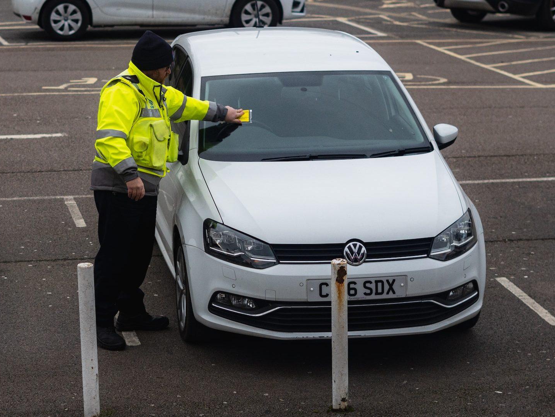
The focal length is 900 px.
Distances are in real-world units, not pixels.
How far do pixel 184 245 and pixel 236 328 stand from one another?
0.60 m

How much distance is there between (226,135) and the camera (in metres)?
6.01

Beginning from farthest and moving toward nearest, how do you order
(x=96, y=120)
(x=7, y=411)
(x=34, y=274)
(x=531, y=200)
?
(x=96, y=120)
(x=531, y=200)
(x=34, y=274)
(x=7, y=411)

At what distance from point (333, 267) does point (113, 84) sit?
6.18ft

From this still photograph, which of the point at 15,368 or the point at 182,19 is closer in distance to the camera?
the point at 15,368

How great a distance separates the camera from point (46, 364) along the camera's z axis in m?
5.28

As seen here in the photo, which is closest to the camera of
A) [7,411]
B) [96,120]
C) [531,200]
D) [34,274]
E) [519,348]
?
[7,411]

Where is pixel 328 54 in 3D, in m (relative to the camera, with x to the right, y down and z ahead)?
(0.37, -1.12, 6.61)

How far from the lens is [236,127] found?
6.07 metres

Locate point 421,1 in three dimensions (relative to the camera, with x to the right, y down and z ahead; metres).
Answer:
(4.10, -5.88, 25.79)

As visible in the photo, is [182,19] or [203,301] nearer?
[203,301]

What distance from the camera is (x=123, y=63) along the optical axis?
15490mm

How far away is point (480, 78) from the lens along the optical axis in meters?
15.0

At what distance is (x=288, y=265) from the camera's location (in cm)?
494

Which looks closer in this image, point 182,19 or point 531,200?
point 531,200

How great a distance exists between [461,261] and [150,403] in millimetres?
1904

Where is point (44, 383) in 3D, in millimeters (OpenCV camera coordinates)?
(-1303, 977, 5030)

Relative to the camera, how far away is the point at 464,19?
71.4 feet

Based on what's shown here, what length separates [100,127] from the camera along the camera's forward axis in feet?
17.2

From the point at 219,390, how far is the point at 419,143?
2194mm

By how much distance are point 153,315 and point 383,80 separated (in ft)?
7.62

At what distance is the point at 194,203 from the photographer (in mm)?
5413

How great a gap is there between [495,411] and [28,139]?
7.46 m
